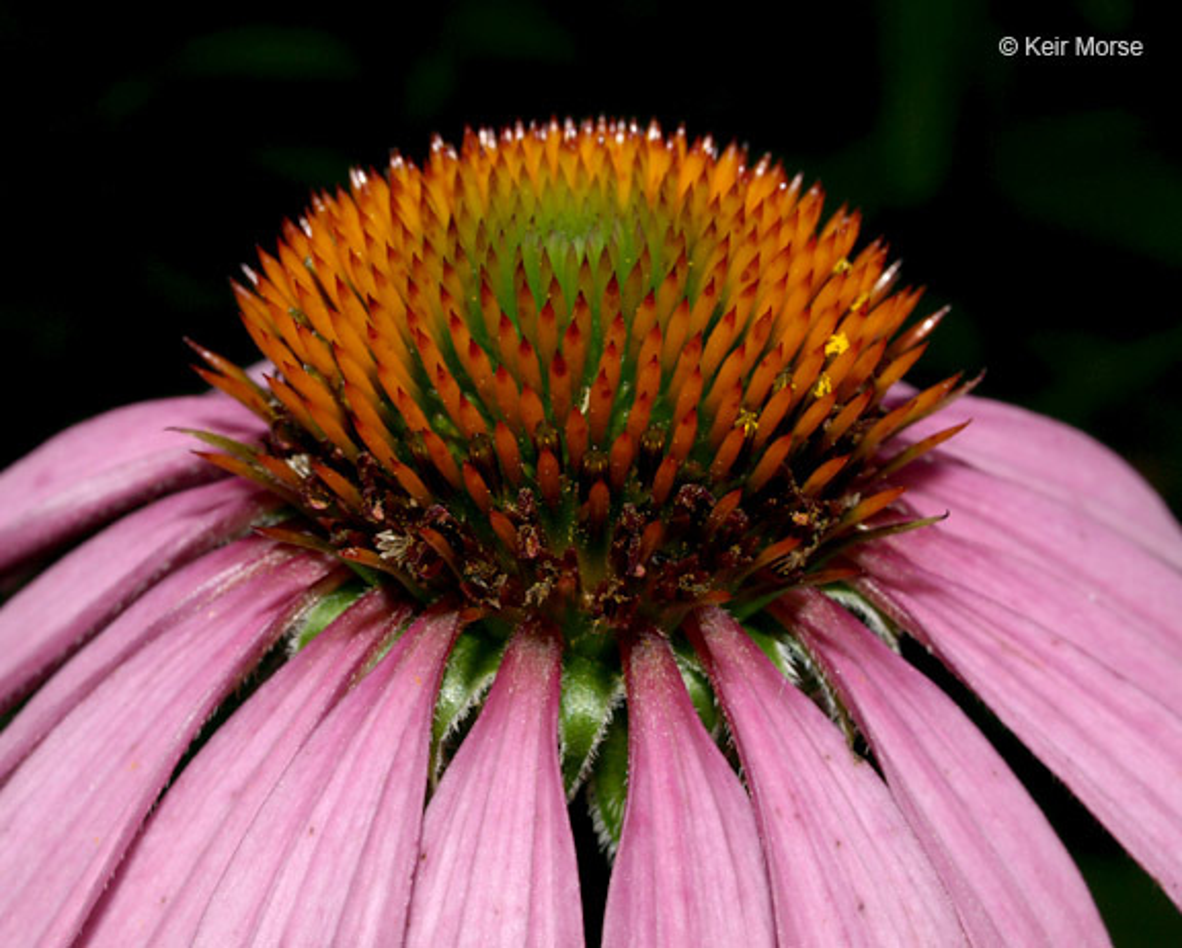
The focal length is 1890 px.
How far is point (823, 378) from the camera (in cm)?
8.5
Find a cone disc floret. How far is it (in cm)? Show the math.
Pixel: (579, 374)
Edges: (210, 362), (955, 392)
Apparent span = sqrt((955 - 210)^2 + (392 - 362)^2) = 746 px
Real span: about 3.3 cm
Depth = focal length * real span / apparent span = 1890 * 3.3 / 746 = 8.4 cm
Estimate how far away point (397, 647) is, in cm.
7.8
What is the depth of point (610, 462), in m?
0.080
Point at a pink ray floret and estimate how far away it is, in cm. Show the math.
Pixel: (501, 819)
Edges: (481, 946), (534, 626)
Apparent span = sqrt((534 - 481)^2 + (946 - 626)^2) = 324 px
Real span: about 1.2 cm
Depth = focal length * real span / apparent span = 1890 * 1.2 / 324 = 7.0 cm
